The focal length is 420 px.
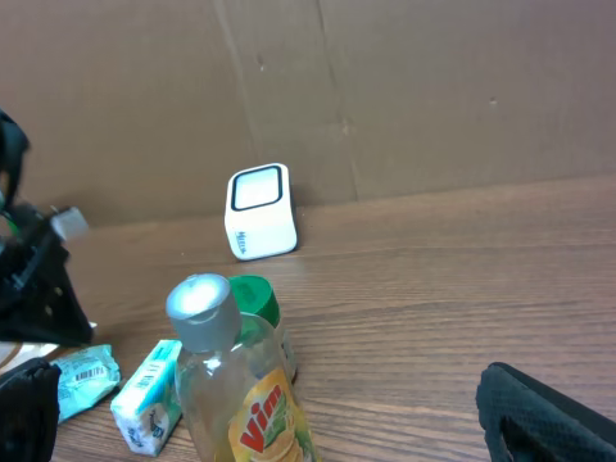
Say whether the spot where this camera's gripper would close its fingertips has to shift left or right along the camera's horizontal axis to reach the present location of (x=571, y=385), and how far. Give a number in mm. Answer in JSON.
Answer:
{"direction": "right", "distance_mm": 182}

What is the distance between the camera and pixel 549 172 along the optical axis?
546 mm

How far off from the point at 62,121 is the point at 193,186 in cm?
29.2

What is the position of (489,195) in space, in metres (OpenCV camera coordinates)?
(0.236, -0.046, 0.558)

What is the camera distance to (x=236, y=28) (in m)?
0.57

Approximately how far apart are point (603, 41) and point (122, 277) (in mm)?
666

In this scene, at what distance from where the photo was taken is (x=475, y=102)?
1.741 feet

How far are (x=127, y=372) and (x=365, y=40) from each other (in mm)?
475

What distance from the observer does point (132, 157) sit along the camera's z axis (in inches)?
29.22

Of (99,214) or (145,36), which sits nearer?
(145,36)

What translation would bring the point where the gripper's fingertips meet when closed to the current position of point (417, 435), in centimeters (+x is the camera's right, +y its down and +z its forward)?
(7.9, 10.1, 18.4)

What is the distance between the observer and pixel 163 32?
60.5 cm

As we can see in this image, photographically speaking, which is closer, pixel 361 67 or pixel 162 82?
pixel 361 67

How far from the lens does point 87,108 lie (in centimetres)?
71.9

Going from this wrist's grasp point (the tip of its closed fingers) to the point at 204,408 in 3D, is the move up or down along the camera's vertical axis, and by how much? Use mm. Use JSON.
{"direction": "down", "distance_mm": 49}

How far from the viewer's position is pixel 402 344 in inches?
14.00

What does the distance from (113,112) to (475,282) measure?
638 millimetres

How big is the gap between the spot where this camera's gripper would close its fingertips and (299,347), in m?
0.29

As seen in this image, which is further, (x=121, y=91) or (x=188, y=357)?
(x=121, y=91)

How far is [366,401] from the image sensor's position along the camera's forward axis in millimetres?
311

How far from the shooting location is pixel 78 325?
364mm

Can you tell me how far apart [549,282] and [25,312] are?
0.45 m

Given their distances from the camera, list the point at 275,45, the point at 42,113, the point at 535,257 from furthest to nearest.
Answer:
1. the point at 42,113
2. the point at 275,45
3. the point at 535,257

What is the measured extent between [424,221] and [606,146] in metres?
0.23

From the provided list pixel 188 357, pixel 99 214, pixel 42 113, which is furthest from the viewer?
pixel 99 214

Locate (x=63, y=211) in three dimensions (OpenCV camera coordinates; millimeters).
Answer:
(-238, -19, 388)

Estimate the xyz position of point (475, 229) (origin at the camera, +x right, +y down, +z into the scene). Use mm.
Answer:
(192, -2, 492)
